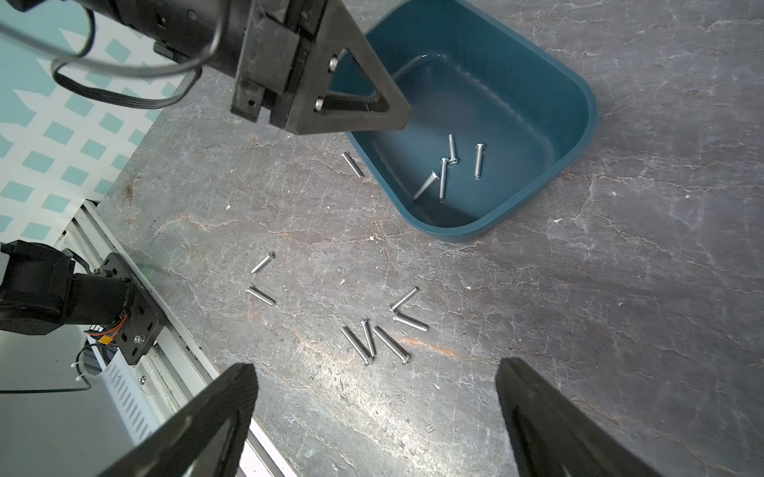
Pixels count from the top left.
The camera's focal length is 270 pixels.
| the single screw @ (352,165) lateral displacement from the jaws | 33 mm to the left |
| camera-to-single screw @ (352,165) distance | 336 mm |
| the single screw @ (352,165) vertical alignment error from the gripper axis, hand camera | 7 mm up |
